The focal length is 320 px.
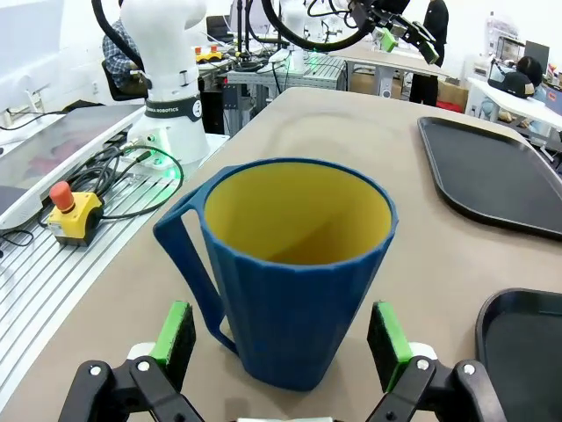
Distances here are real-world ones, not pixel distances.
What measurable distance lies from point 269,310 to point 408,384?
0.06 metres

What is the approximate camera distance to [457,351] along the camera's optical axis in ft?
0.62

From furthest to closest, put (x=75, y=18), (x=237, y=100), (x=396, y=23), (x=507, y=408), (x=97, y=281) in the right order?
(x=75, y=18) → (x=237, y=100) → (x=396, y=23) → (x=97, y=281) → (x=507, y=408)

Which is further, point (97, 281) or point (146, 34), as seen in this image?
point (146, 34)

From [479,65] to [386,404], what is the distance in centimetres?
486.5

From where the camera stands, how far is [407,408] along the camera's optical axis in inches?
2.93

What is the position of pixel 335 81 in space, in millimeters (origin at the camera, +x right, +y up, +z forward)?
(271, 702, 1503)

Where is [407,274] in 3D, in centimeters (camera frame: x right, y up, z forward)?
(10.6, -4.7, 25.0)

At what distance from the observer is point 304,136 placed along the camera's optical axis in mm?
482

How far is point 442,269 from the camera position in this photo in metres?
0.26

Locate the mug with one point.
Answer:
[294,265]

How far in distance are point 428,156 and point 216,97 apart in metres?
2.12

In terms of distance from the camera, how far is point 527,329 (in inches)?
7.55

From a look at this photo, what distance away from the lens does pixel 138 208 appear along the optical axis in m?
0.56

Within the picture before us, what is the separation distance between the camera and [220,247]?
102 mm

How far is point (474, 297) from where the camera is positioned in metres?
0.23

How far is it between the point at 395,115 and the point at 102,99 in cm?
309.1

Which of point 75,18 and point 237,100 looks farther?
point 75,18
